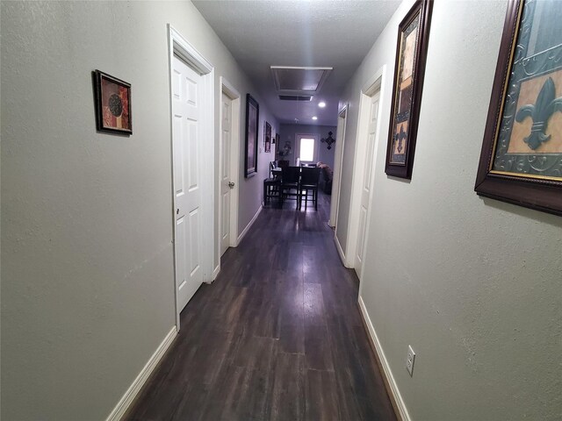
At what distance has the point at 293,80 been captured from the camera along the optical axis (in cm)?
378

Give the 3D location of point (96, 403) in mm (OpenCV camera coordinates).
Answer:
(-786, 820, 1131)

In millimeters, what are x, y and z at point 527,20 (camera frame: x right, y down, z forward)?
(630, -486, 680)

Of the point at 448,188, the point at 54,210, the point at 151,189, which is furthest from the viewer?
the point at 151,189

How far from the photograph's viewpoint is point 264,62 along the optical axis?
10.1ft

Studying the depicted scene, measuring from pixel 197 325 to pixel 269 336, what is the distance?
0.56m

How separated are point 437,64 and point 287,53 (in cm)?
190

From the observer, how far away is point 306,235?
436 cm

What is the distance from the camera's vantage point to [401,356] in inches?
54.8

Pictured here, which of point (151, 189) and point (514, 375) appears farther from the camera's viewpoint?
point (151, 189)

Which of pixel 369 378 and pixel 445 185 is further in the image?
pixel 369 378

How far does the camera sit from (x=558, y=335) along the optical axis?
1.86 feet

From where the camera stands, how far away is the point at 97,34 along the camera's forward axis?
1011 millimetres

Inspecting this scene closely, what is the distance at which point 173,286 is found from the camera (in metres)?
1.82

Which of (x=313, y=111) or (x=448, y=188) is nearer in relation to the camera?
(x=448, y=188)

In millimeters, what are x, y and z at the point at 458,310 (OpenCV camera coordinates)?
(616, 348, 921)

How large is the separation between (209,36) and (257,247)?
8.20 ft

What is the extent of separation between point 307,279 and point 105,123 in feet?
7.63

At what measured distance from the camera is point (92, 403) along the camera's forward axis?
111 centimetres

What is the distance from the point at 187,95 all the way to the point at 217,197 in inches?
41.0

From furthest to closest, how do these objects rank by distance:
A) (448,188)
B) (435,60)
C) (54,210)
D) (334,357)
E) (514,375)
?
(334,357)
(435,60)
(448,188)
(54,210)
(514,375)

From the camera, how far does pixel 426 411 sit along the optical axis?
1.11m

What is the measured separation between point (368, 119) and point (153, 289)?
8.17ft
